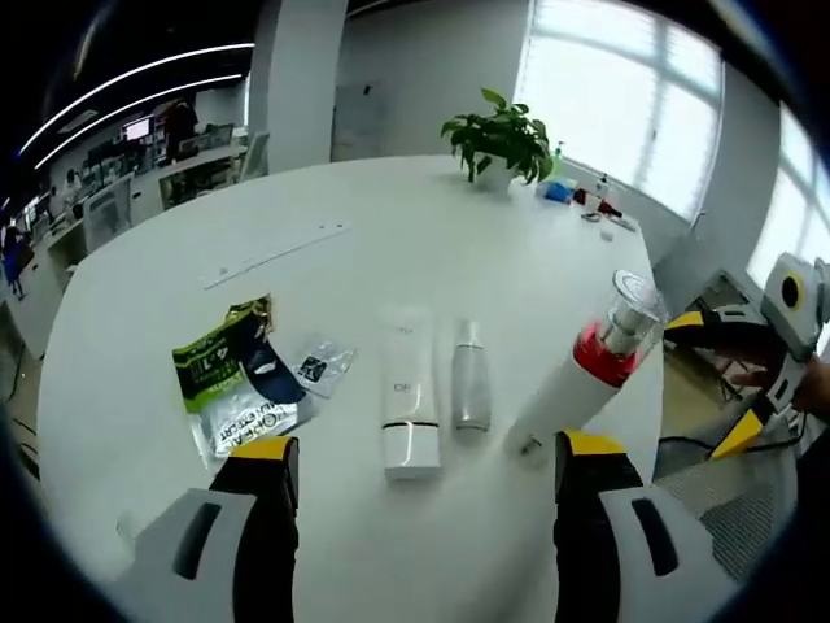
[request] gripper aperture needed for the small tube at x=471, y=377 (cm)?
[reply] About 3.1 cm.
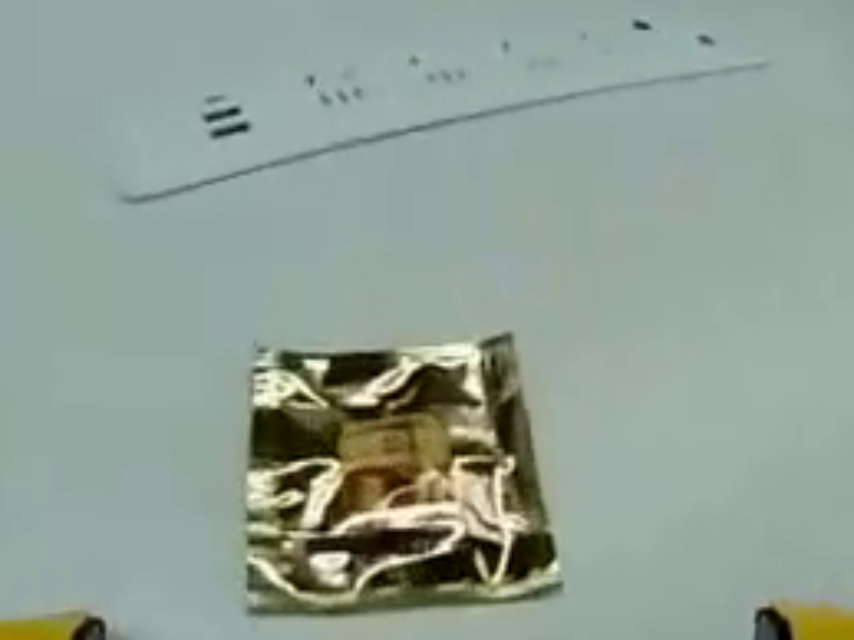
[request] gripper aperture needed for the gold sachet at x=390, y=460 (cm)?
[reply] About 6.2 cm.
